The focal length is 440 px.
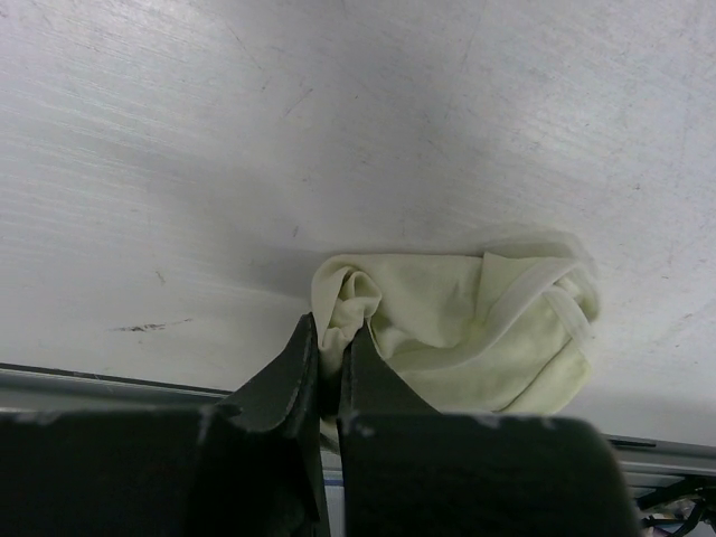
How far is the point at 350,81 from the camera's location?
0.102 metres

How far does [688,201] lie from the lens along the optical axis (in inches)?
5.49

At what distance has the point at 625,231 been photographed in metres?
0.146

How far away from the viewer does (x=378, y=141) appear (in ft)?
0.375

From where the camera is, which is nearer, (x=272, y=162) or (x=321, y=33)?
(x=321, y=33)

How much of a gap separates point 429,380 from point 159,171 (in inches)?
5.00

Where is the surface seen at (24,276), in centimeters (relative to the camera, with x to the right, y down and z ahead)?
(-10.5, 0.1, 13.7)

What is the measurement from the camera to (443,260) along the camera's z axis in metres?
0.147

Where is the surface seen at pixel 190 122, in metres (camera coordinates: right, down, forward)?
(-0.040, -0.037, 0.106)

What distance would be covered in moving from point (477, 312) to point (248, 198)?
90 mm

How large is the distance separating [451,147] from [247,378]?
0.130 m

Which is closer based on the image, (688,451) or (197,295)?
(197,295)

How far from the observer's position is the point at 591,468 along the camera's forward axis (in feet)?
0.101

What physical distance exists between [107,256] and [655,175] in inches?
6.60

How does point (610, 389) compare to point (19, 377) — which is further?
point (610, 389)

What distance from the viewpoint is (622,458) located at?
0.316 m

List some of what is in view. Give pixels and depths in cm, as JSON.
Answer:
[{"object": "pale yellow-green underwear", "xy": [469, 323], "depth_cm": 16.4}]

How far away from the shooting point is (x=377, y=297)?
14.3 cm
